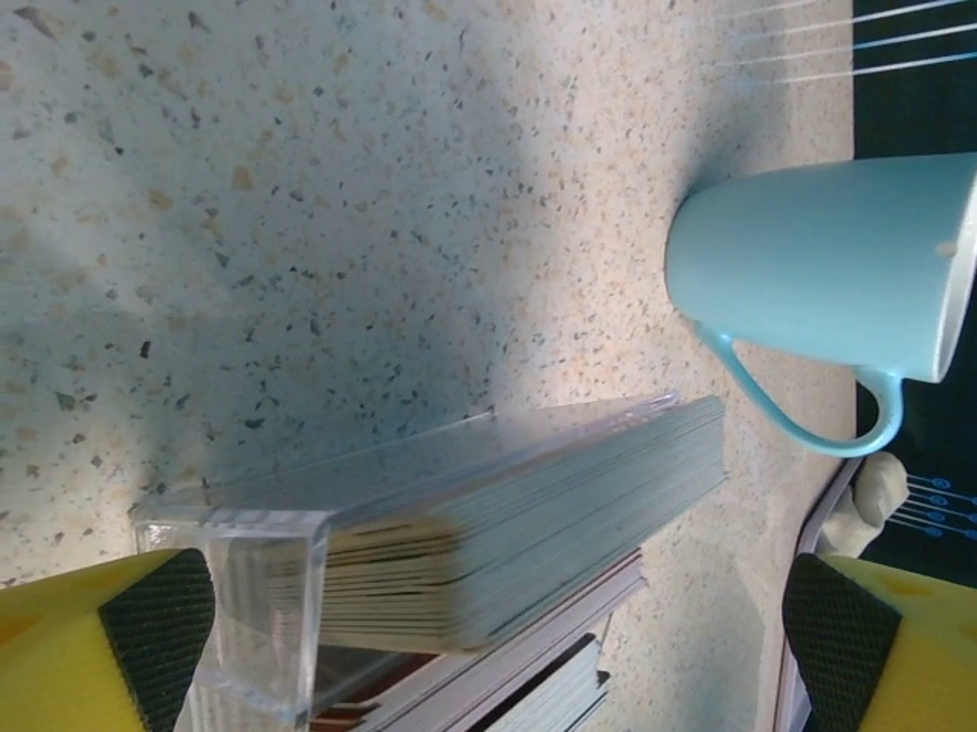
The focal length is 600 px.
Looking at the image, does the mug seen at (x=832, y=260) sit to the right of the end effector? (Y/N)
Y

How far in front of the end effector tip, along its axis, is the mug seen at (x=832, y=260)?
Around 13.8 cm

